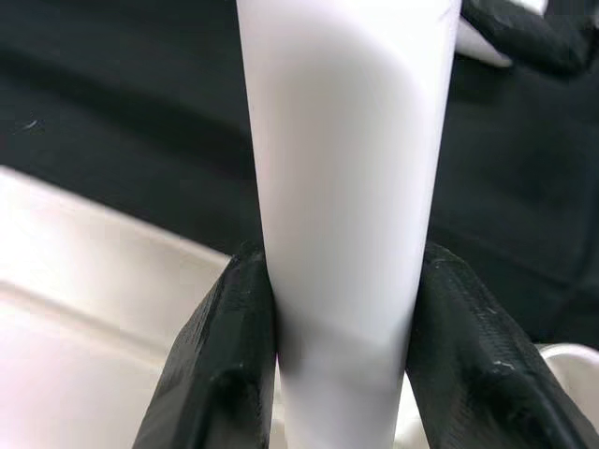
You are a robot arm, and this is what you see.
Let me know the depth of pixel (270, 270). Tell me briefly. Pixel (270, 270) lies at roughly 2.8 inches from the camera.
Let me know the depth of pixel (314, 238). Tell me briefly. Pixel (314, 238) lies at roughly 2.4 inches from the camera.
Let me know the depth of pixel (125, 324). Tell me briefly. Pixel (125, 324) lies at roughly 6.1 inches from the camera.
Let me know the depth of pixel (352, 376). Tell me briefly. Pixel (352, 376) lies at roughly 2.9 inches from the camera.
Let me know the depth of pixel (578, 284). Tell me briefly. Pixel (578, 284) lies at roughly 7.5 inches from the camera.
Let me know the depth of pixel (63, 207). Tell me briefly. Pixel (63, 207) lies at roughly 6.6 inches from the camera.
